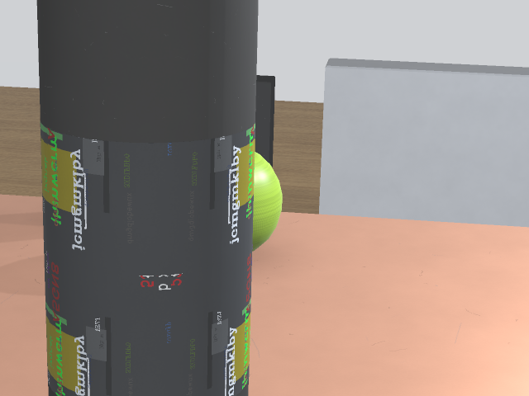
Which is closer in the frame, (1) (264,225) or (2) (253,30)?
(2) (253,30)

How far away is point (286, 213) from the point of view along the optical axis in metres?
0.869

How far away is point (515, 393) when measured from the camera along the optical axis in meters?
0.582

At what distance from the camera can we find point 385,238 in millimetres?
816

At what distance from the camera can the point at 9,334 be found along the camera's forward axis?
636 millimetres

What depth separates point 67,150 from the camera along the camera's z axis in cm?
43.8

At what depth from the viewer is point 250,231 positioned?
0.473 metres

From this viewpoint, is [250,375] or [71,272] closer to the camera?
[71,272]

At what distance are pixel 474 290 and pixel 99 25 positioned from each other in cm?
38.0

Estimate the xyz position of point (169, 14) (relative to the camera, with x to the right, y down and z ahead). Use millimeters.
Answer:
(-34, -67, 415)

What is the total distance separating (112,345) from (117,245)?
0.138 feet

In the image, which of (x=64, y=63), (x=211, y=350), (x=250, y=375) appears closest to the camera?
(x=64, y=63)

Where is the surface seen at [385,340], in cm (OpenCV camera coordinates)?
(6.8, 8.0, 64.2)

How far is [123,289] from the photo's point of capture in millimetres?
444

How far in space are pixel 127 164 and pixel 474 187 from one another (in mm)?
2316

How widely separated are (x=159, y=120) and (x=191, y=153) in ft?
0.059

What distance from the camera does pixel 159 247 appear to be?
44.0 centimetres

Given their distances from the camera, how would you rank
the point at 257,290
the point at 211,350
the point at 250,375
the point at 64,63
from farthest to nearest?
the point at 257,290, the point at 250,375, the point at 211,350, the point at 64,63

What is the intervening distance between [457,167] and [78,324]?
2.281m

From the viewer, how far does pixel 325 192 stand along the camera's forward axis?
2.728 metres

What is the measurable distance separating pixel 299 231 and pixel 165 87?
1.360 ft

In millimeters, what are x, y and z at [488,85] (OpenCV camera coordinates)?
(514, -258, 2610)
